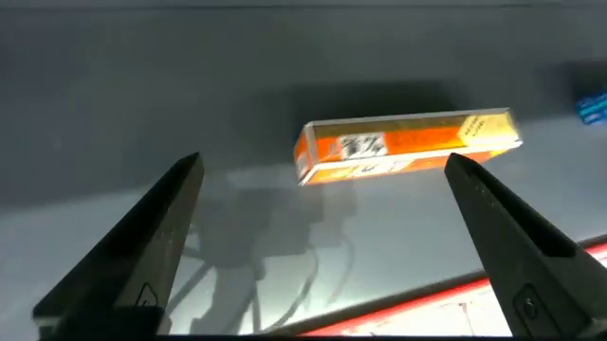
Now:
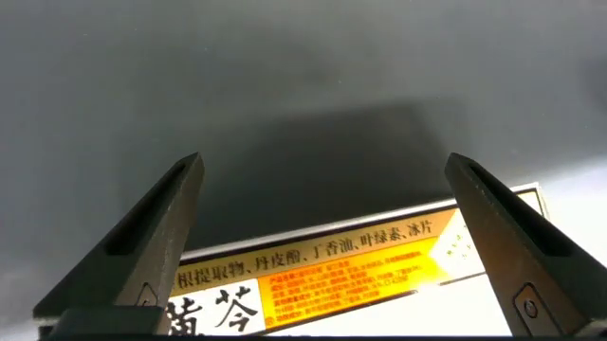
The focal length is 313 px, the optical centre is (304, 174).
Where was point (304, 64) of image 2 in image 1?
[374, 57]
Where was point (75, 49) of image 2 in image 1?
[254, 42]
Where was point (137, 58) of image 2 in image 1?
[286, 48]
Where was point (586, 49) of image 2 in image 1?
[537, 58]
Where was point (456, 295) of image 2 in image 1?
hidden
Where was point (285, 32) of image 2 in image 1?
[362, 39]
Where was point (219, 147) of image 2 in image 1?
[332, 96]
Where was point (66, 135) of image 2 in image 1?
[254, 85]
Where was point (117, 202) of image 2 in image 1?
[282, 119]
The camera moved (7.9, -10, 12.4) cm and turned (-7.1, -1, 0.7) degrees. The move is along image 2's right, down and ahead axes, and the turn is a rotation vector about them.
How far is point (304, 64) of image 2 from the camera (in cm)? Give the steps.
In image 1: (374, 57)
Lens distortion: small
Corrected for the turn = (374, 57) rotated by (7.1, 1, -0.7) degrees = (382, 9)
Disparity in x = 382 − 304 = 78 px
Pixels from centre = 382 − 304 = 78 px
Depth = (focal length × move right − pixels from centre × move ahead) ÷ disparity = (313 × 7.9 − 78 × 12.4) ÷ 78 = (2472.7 − 967.2) ÷ 78 = 1505.5 ÷ 78 = 19.3 cm
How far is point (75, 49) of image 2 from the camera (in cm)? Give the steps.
In image 1: (254, 42)
Lens distortion: small
Corrected for the turn = (254, 42) rotated by (7.1, 1, -0.7) degrees = (255, -5)
Disparity in x = 255 − 75 = 180 px
Pixels from centre = 255 − 304 = -49 px
Depth = (focal length × move right − pixels from centre × move ahead) ÷ disparity = (313 × 7.9 − (-49) × 12.4) ÷ 180 = (2472.7 − (-607.6)) ÷ 180 = 3080.3 ÷ 180 = 17.1 cm
